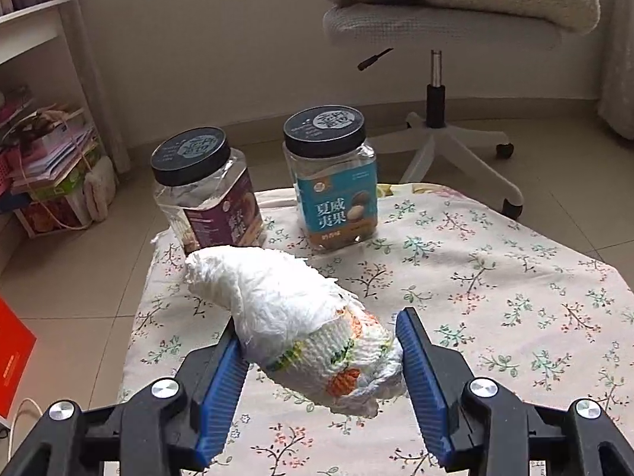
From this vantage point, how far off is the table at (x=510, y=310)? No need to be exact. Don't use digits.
Fourteen inches.
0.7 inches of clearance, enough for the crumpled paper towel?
No.
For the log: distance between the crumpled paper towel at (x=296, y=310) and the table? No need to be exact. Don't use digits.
Fourteen inches.
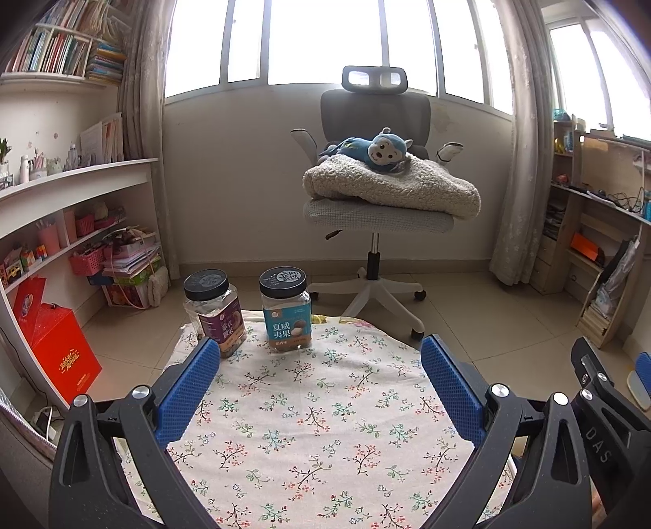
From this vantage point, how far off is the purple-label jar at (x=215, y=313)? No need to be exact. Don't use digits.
Seventeen inches.
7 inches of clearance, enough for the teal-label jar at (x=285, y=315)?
Yes.
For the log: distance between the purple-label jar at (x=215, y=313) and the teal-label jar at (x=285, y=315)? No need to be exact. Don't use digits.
Five inches.
